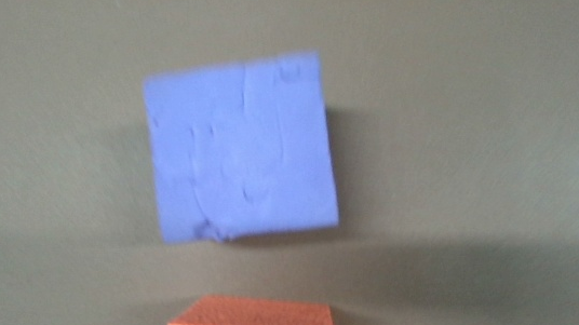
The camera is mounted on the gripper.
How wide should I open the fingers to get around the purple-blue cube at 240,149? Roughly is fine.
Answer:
Just about 6 cm.
